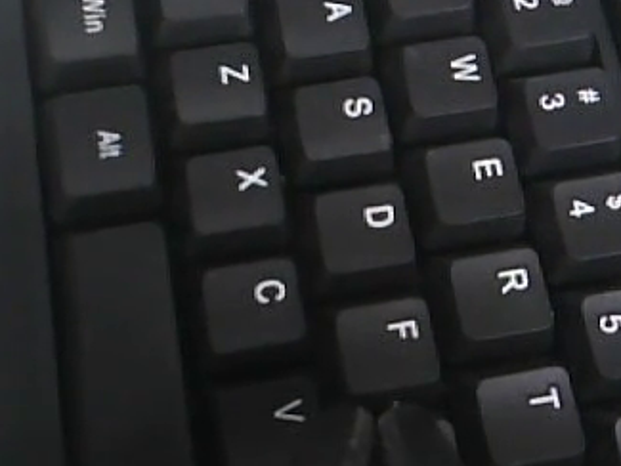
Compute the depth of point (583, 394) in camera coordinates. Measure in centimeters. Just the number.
14.2

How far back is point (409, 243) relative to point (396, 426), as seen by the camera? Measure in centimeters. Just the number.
4.1

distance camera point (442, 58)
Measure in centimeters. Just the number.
15.9

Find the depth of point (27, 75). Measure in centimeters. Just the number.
16.2

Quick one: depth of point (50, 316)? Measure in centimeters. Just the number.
14.8

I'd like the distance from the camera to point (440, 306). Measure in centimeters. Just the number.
14.6

